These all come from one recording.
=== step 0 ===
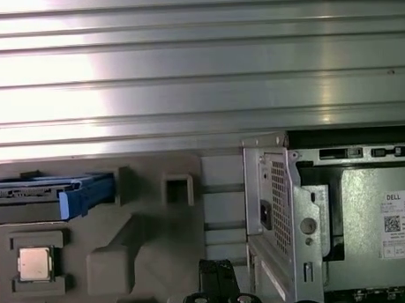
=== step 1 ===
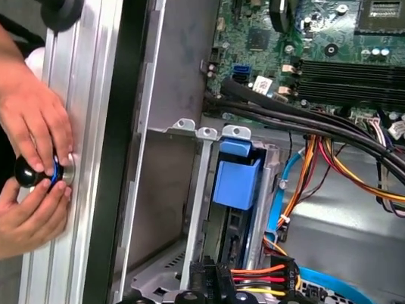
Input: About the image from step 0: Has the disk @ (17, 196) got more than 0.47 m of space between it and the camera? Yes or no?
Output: No
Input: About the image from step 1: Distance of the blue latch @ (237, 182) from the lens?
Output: Along the camera's viewing axis, the blue latch @ (237, 182) is 0.18 m out.
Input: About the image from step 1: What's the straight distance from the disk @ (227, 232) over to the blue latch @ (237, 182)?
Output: The distance separating the disk @ (227, 232) and the blue latch @ (237, 182) is roughly 0.03 m.
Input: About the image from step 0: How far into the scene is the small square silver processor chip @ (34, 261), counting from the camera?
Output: Along the camera's viewing axis, the small square silver processor chip @ (34, 261) is 0.35 m out.
